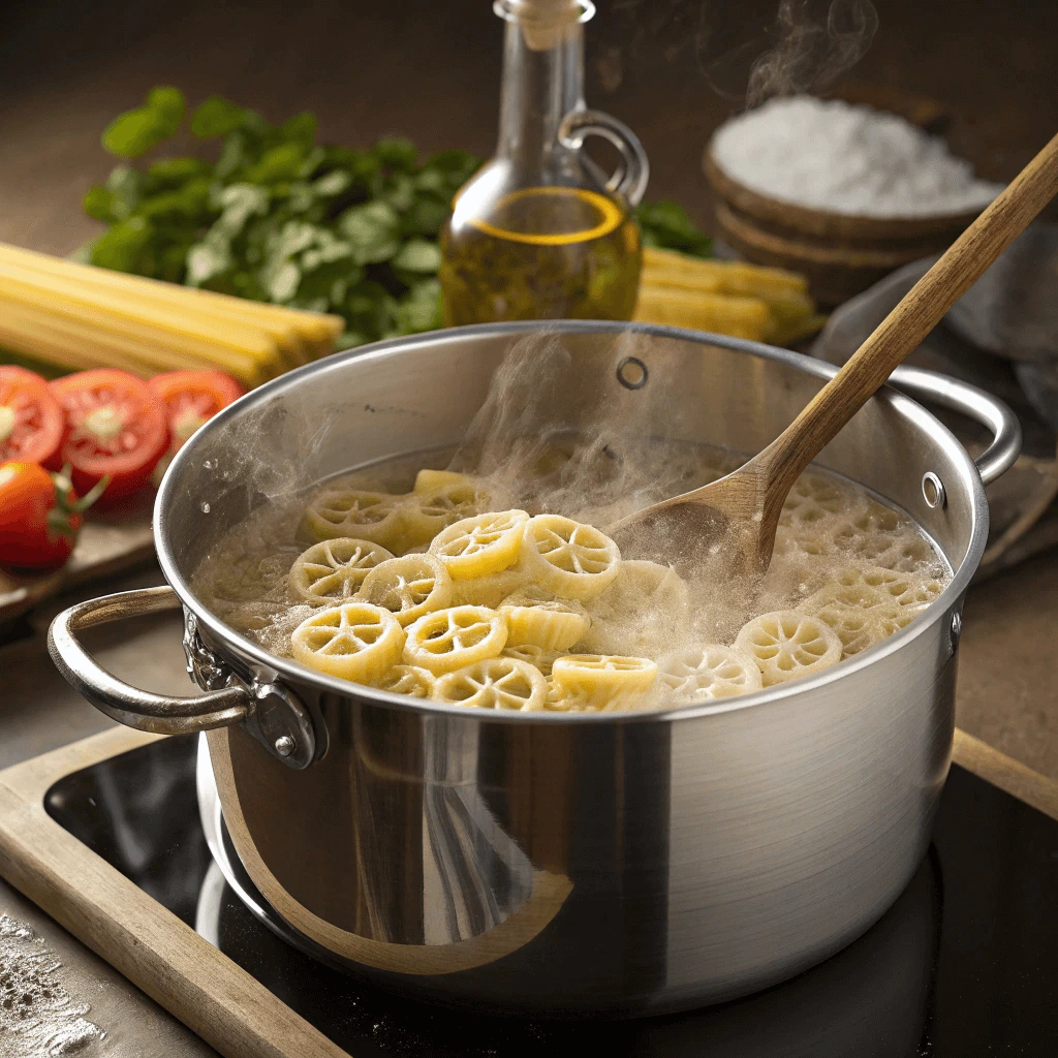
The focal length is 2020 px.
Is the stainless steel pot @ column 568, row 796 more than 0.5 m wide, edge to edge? Nope
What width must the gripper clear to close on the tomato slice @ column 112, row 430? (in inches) 1.9 in
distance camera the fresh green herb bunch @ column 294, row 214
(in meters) 0.891 m
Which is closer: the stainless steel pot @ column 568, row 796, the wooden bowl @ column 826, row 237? The stainless steel pot
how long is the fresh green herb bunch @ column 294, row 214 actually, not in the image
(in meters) 0.278 m
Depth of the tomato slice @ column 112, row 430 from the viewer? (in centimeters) 77.7 cm
